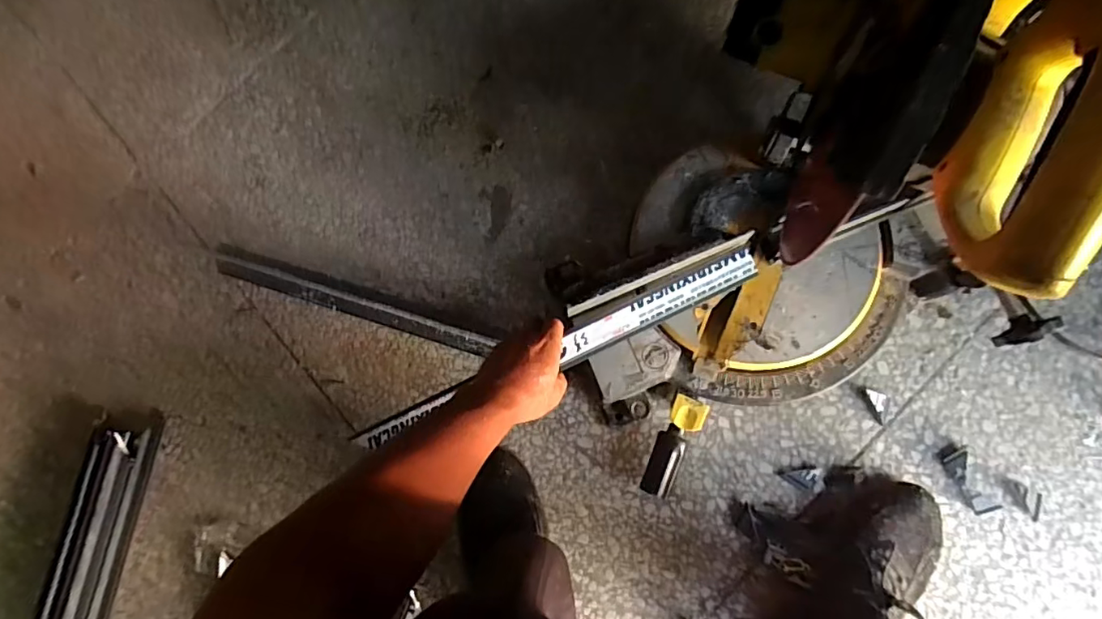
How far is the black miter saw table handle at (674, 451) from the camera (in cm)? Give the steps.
Endpoints: (694, 398), (651, 495)
Real size ≈ 11.8 cm
Size in the image = sqrt((694 - 651)^2 + (495 - 398)^2) = 106 px
Focal length ≈ 540 px
Depth = focal length * real size / size in the image = 540 * 11.8 / 106 = 60.1 cm
